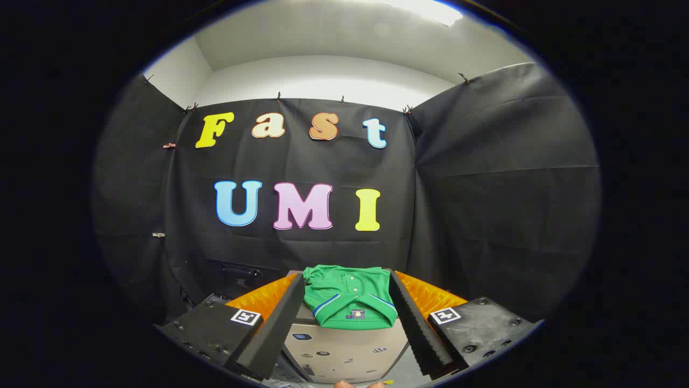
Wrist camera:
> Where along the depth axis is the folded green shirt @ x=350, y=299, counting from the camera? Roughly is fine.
The folded green shirt @ x=350, y=299 sits about 0.34 meters away.
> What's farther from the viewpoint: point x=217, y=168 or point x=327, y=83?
It would be point x=327, y=83.
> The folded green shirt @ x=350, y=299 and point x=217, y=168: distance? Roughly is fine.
1.19 meters or so.
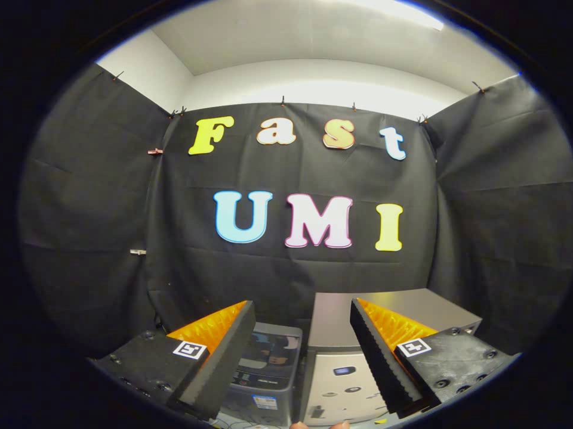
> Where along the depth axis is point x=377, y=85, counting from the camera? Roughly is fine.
Point x=377, y=85 sits about 1.07 meters away.
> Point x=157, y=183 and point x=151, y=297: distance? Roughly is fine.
0.73 meters or so.
